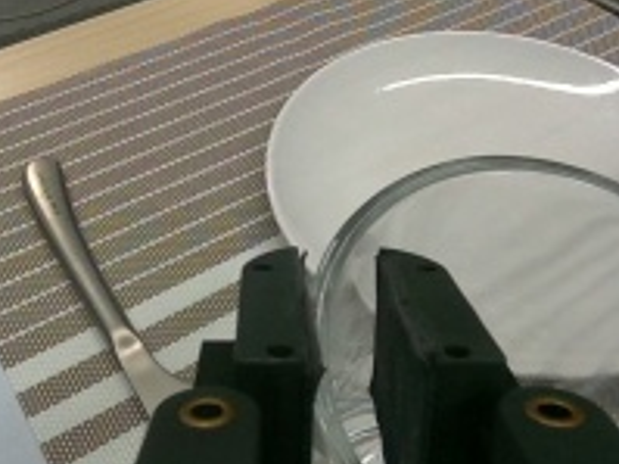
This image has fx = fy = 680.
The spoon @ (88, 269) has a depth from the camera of 26 centimetres.
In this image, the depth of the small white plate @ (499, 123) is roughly 33 centimetres.
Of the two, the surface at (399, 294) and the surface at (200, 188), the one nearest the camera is the surface at (399, 294).
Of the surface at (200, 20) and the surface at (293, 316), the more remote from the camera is the surface at (200, 20).
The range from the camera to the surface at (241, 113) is 33 centimetres.
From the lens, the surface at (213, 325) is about 25 centimetres away.
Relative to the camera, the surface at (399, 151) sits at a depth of 31 centimetres.
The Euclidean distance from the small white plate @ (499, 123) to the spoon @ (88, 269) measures 20 centimetres.
